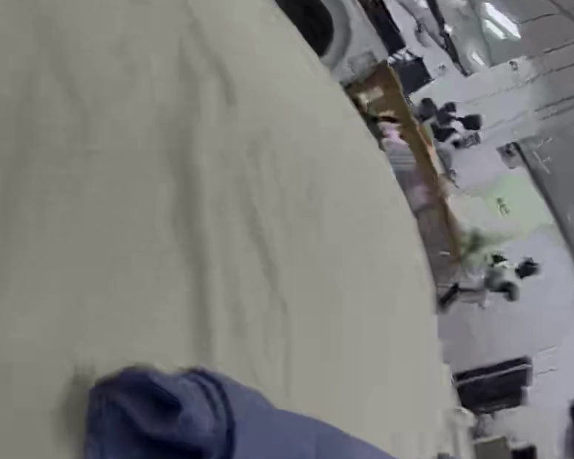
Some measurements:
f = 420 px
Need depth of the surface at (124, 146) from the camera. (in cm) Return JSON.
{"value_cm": 17.1}

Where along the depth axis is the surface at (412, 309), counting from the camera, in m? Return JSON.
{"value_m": 0.767}

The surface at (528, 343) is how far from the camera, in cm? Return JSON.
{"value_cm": 465.0}

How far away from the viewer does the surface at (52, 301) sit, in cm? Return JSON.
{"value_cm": 10.9}

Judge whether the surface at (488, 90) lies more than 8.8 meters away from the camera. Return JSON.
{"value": false}

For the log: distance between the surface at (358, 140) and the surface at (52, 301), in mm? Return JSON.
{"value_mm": 840}

